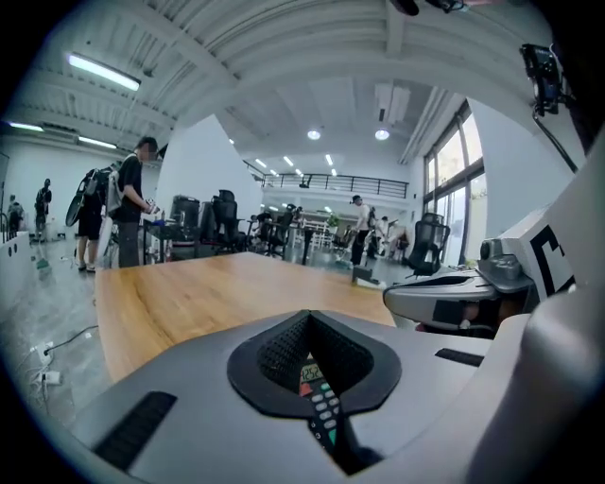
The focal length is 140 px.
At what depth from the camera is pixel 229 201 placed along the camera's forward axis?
6.161 feet

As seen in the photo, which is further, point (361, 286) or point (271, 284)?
point (361, 286)

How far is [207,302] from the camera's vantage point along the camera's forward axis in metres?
0.363

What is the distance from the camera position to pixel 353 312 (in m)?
0.463

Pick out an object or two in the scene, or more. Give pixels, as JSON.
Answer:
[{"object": "calculator", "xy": [319, 396]}]

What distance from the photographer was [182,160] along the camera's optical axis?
2215mm

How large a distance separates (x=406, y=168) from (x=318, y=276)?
7.261 meters

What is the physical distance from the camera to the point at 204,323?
0.900 feet

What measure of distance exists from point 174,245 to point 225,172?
8.562 feet

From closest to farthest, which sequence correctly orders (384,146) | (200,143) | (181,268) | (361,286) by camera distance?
(181,268) < (361,286) < (200,143) < (384,146)

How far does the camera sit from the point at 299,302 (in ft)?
1.581

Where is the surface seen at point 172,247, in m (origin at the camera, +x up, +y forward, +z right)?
(-0.111, 1.982, -2.358)

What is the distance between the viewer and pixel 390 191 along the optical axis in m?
5.648

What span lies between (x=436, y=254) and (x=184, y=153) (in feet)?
15.858

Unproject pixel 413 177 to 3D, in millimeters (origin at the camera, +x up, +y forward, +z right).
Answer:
(2715, 4973, 4547)

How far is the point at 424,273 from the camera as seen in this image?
5.284ft

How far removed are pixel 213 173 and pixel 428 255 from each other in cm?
484.3

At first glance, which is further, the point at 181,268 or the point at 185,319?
the point at 181,268
